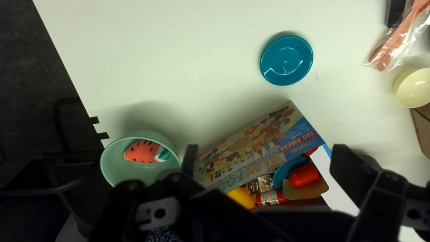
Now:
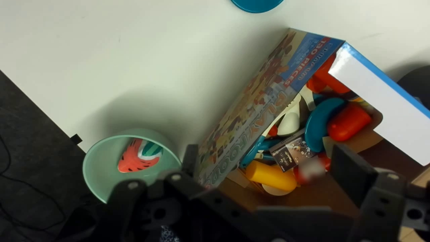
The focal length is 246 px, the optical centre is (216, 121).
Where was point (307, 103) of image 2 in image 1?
hidden
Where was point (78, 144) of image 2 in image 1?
[94, 125]
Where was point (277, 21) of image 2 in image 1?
[284, 93]
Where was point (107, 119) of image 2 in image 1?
[128, 115]
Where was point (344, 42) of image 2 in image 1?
[324, 143]
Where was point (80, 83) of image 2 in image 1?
[120, 82]
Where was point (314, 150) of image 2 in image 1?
[275, 186]
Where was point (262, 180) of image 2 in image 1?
[232, 197]
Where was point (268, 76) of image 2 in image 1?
[267, 133]
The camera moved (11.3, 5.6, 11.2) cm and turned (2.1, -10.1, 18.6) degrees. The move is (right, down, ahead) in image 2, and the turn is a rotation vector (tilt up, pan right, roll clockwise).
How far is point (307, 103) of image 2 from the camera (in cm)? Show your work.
Match in image 1: hidden, so can't triangulate
Depth ≈ 40.7 cm
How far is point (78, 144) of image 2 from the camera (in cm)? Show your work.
Match in image 1: (94, 125)
Lens distortion: small
With the camera's turn undone = (94, 125) rotated by (-2.1, 10.1, -18.6) degrees = (152, 163)
Disparity in x = 152 − 78 = 74 px
Pixels from centre = 152 − 216 = -64 px
Depth = (focal length × move right − pixels from centre × move ahead) ÷ disparity = (246 × 11.3 − (-64) × 11.2) ÷ 74 = (2779.8 − (-716.8)) ÷ 74 = 3496.6 ÷ 74 = 47.3 cm
